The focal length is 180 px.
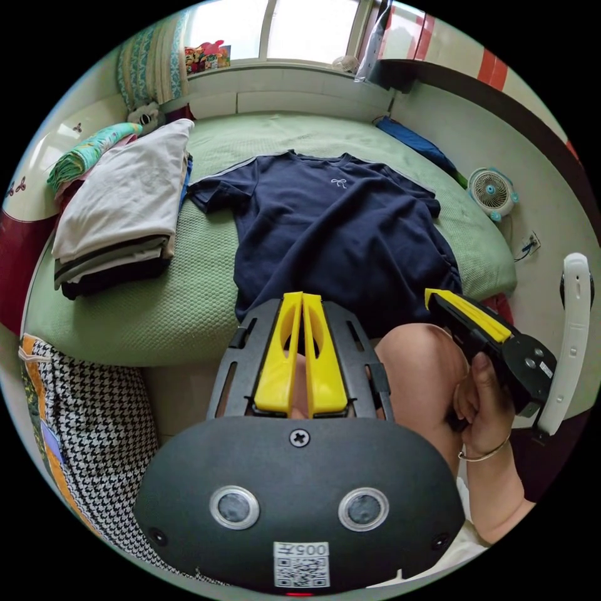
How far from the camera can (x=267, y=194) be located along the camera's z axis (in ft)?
1.032

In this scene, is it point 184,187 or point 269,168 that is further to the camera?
point 269,168

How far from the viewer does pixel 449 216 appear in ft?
1.341

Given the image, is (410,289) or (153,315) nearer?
(153,315)

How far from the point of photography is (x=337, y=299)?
25.2 cm

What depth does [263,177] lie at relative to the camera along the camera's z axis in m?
0.345

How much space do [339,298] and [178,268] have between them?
271 mm

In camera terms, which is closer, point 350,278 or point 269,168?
point 350,278

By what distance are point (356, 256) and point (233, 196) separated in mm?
254

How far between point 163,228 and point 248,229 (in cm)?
13.7

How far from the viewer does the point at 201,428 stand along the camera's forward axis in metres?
0.046

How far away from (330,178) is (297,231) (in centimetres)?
22.2

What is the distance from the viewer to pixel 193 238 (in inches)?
10.56

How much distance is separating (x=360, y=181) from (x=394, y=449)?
457 mm

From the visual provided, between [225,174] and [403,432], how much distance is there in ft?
1.669

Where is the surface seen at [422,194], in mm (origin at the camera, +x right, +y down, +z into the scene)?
(348, -326, 388)

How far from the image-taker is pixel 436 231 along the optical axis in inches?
12.38

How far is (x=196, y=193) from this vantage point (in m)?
0.293

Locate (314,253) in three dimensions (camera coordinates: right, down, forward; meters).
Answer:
(0.015, -0.077, 0.257)

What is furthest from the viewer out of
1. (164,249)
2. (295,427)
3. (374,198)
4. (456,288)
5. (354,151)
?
(354,151)

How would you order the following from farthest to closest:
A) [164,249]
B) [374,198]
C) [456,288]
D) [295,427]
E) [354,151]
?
[354,151], [374,198], [456,288], [164,249], [295,427]

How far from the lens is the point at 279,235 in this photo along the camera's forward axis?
275 mm

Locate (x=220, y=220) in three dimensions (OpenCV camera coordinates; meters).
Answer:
(-0.159, -0.160, 0.288)
